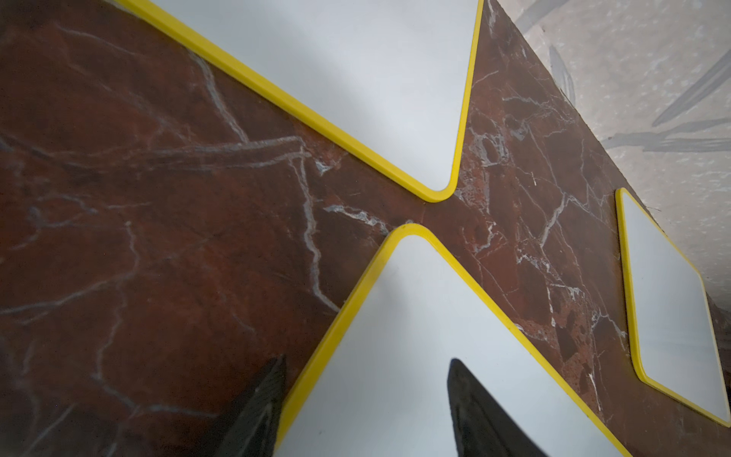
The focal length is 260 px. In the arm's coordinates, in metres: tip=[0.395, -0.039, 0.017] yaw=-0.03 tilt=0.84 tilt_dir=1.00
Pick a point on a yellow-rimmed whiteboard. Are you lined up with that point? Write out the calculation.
Yellow-rimmed whiteboard: pixel (366, 403)
Where the gripper would land, going straight down: (345, 361)
Gap right in the image ≈ 0.011 m
Gap up in the image ≈ -0.017 m
Image right, in the arm's axes = (cos(yaw), sin(yaw)) = (cos(-0.03), sin(-0.03)) = (1.000, -0.030)
Image up, in the arm's axes = (-sin(yaw), cos(yaw)) = (0.030, 1.000)
Move = gap right * image right + gap up * image up = 0.011 * (1.000, -0.030) + (-0.017) * (0.030, 1.000) = (0.010, -0.017) m
New position = tip + move = (0.395, -0.039) + (0.010, -0.017) = (0.405, -0.056) m
Length of the move = sqrt(0.010^2 + (-0.017)^2) = 0.01972 m
Lined up (within 0.02 m)? 0.01972 < 0.02, so yes
